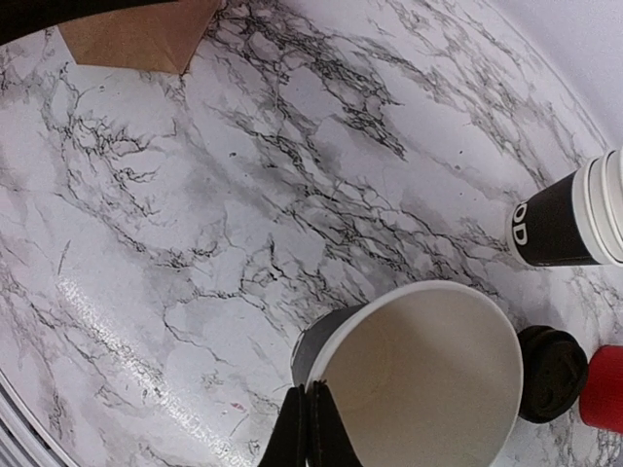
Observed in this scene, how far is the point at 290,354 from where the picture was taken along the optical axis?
232 mm

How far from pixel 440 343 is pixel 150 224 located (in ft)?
0.683

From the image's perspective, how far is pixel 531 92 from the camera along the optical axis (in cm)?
33.1

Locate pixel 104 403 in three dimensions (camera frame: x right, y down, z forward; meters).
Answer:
(-0.151, 0.131, 0.200)

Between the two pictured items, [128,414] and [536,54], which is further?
[536,54]

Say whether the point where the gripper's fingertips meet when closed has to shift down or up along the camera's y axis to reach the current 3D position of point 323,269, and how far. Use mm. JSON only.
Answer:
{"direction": "up", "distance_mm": 23}

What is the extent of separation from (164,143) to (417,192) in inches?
8.37

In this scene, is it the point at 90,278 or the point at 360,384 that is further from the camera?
the point at 90,278

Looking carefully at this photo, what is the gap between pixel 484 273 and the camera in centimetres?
26.9

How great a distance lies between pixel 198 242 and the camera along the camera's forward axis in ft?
0.776

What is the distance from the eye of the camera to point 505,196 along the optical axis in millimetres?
290

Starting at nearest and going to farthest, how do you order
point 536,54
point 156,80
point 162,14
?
point 162,14 < point 156,80 < point 536,54

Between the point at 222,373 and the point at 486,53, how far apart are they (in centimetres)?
43.8

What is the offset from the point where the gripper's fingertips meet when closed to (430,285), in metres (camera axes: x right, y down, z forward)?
(0.041, -0.034, 0.011)

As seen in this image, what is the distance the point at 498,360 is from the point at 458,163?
0.721 ft

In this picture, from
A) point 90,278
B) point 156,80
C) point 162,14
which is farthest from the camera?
point 156,80

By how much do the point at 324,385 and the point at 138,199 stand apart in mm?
208

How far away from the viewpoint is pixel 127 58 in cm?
24.2

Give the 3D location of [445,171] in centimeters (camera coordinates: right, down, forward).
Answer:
(12.8, -5.3, 28.2)

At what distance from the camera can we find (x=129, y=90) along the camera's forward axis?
0.823 feet

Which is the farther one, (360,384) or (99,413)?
(99,413)

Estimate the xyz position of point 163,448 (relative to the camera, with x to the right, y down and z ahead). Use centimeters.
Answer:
(-10.6, 16.4, 20.1)

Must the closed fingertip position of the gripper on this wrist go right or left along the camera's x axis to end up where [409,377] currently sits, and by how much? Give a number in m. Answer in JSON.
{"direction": "right", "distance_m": 0.052}

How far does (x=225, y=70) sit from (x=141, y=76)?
0.077 metres

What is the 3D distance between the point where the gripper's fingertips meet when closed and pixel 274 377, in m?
0.145

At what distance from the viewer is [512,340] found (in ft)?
0.341

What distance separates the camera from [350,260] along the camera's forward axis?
9.93 inches
